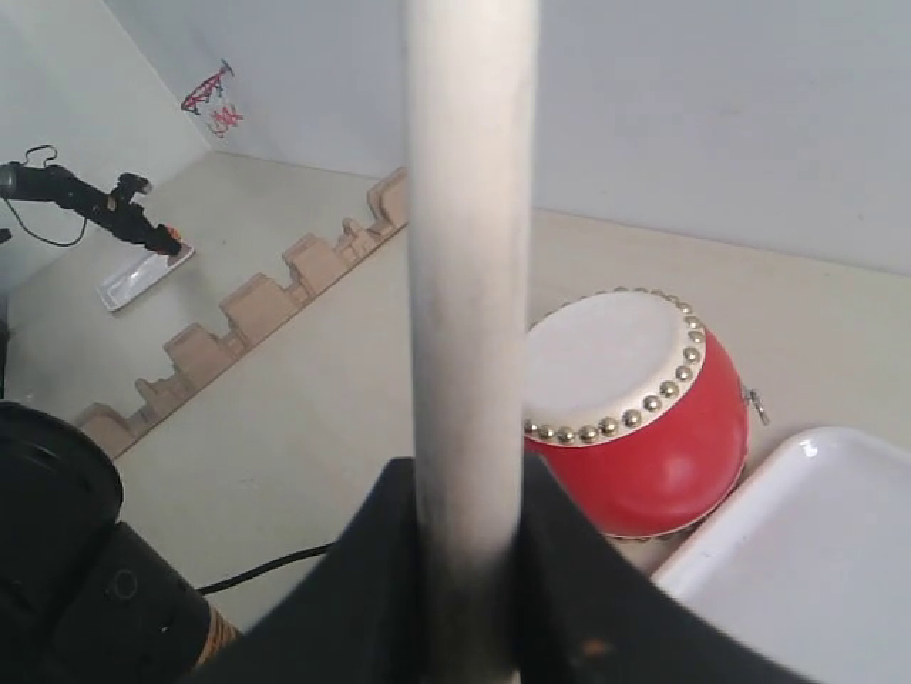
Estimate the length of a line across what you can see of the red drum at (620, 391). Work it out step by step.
Real span ≈ 14.0 cm
Endpoints: (555, 312), (714, 506)
Span in pixels = sqrt((714 - 555)^2 + (506 - 312)^2) = 251 px
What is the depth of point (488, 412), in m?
0.08
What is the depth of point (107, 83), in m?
1.65
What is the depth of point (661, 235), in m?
0.64
